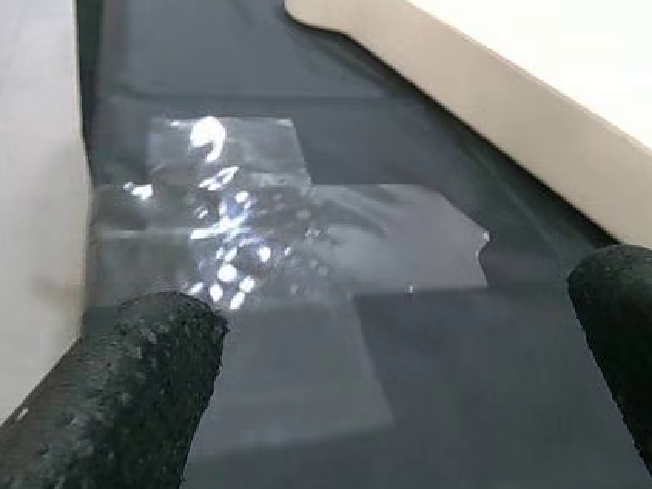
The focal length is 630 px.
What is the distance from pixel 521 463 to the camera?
0.511 ft

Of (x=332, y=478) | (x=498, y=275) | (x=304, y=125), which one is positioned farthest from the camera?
(x=304, y=125)

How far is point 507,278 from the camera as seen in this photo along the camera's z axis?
21.2cm

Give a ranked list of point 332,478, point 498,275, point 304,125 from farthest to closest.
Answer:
point 304,125 > point 498,275 > point 332,478

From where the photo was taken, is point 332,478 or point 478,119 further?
point 478,119

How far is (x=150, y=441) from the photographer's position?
0.08 m

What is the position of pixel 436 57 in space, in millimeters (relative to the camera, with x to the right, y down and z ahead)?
(53, -88, 296)

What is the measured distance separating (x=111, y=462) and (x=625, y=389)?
0.07 meters

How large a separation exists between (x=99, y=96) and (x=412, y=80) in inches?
5.88

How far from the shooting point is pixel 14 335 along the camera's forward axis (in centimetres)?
100.1

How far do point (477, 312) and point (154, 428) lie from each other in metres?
0.14

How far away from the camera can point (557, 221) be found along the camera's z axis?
0.24 meters

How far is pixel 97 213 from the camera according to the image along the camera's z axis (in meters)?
0.23

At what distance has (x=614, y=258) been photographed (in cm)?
9.2

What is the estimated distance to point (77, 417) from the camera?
2.57 inches

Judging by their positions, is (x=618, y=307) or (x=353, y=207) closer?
(x=618, y=307)

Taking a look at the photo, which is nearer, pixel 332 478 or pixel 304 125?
pixel 332 478

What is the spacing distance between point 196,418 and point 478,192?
0.18 metres

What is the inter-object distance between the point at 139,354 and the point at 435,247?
15.8 centimetres

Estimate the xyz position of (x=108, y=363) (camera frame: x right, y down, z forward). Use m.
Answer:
(-0.025, 0.014, 0.074)

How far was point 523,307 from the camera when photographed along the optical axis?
0.20 m

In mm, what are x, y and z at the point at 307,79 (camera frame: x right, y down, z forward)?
(-8, -82, 316)

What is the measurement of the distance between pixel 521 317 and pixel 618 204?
66mm
